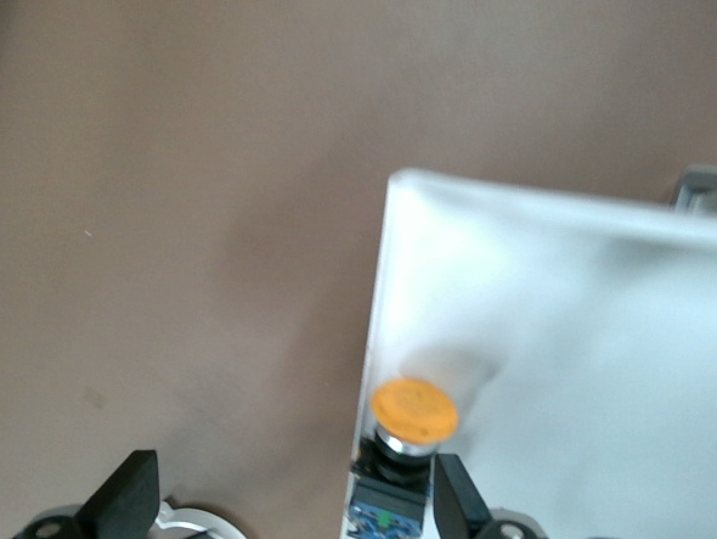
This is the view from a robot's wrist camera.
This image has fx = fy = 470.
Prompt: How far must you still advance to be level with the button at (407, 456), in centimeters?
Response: Around 2.1 centimeters forward.

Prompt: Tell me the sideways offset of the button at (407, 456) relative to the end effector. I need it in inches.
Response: About 1.6 inches to the right, I think.

